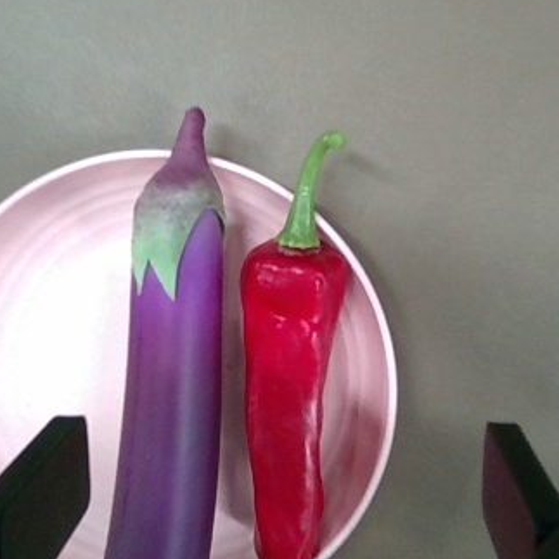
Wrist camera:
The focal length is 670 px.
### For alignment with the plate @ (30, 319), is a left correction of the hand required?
yes

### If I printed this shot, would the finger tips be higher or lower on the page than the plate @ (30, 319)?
lower

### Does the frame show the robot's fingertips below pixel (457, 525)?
no

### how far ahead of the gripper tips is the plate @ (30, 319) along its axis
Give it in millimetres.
131 millimetres

